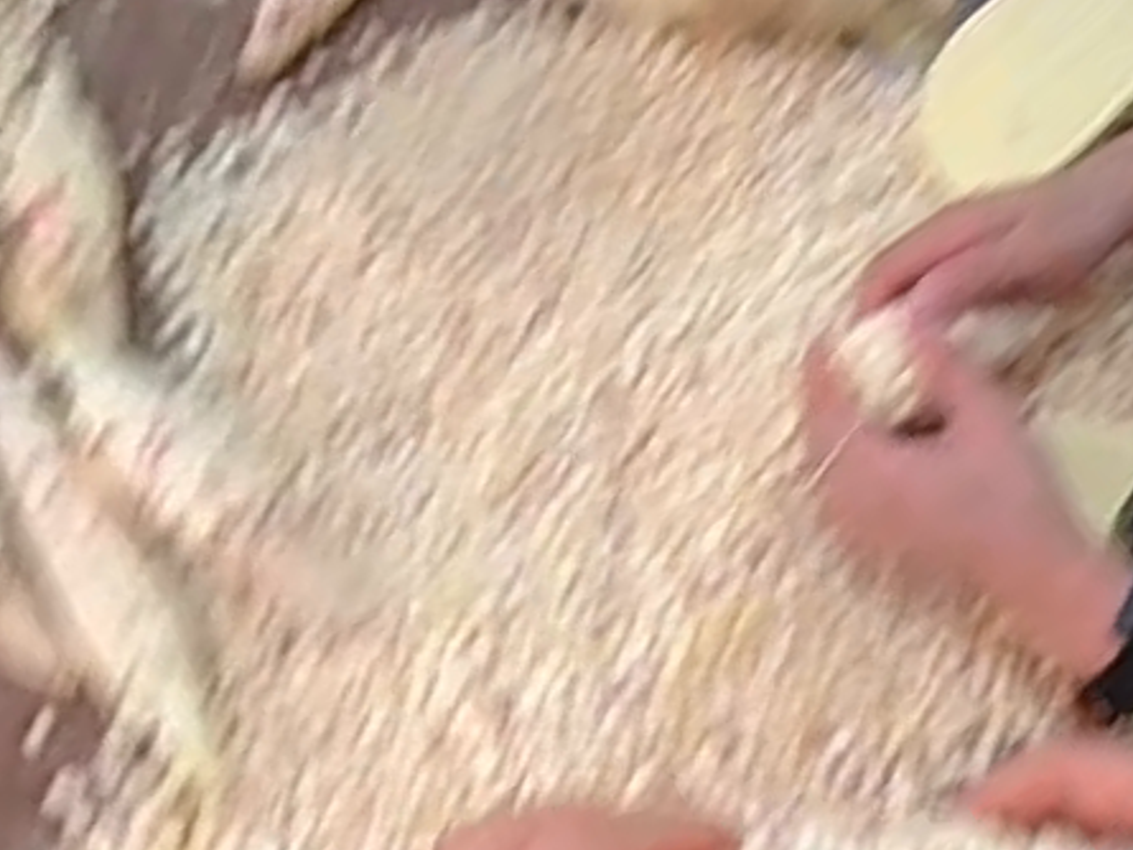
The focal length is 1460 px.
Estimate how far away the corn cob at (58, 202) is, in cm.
74.8
